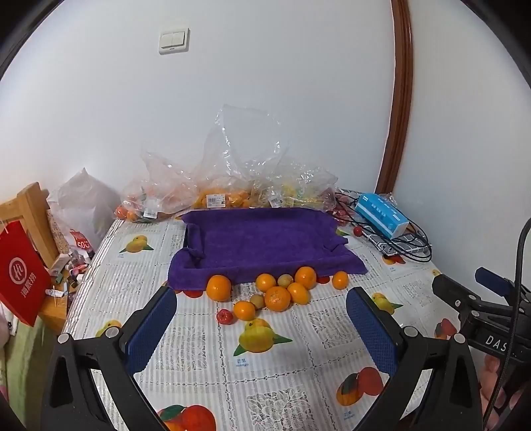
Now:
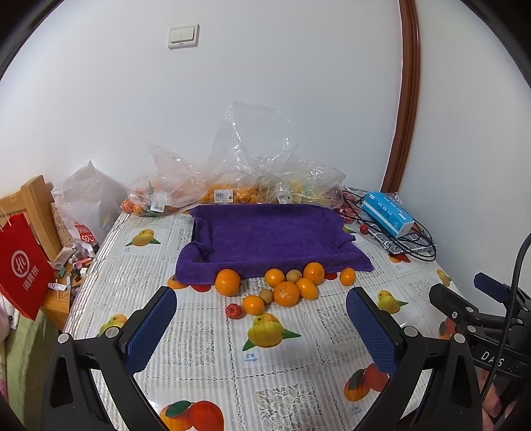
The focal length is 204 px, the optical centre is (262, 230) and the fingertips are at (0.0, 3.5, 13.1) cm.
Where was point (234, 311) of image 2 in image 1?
[225, 316]
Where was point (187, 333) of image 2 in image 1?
[179, 338]
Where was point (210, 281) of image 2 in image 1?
[202, 287]
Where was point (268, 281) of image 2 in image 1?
[259, 287]
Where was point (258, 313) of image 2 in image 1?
[249, 318]
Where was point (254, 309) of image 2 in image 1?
[244, 314]
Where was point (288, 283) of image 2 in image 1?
[279, 288]
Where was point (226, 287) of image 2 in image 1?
[217, 293]
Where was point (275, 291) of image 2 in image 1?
[266, 296]
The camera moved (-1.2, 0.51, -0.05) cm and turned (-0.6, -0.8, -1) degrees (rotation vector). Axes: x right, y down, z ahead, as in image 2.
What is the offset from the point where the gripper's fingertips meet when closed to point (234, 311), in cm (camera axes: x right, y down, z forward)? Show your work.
In image 1: (225, 316)
Lens distortion: small
With the camera's turn undone = (225, 316) rotated by (0.6, 0.8, 1) degrees = (227, 313)
Shift in x = 227 - 234 = -7 px, too small to triangulate
Estimated depth ≈ 28.4 cm
Right of the camera ≈ -4.0 cm
Down from the camera ≈ 12.0 cm
From the fingertips = (right, down, depth) - fingertips = (-4.0, 12.0, 28.4) - (0.0, 3.5, 13.1) = (-4.0, 8.5, 15.3) cm
Between the fingers? no
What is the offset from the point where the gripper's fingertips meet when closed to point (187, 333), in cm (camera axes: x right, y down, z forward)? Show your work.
In image 1: (179, 338)
Lens distortion: too large to triangulate
Estimated depth ≈ 26.0 cm
Right of the camera ≈ -11.1 cm
Down from the camera ≈ 15.2 cm
From the fingertips = (right, down, depth) - fingertips = (-11.1, 15.2, 26.0) - (0.0, 3.5, 13.1) = (-11.1, 11.7, 12.9) cm
Between the fingers? no
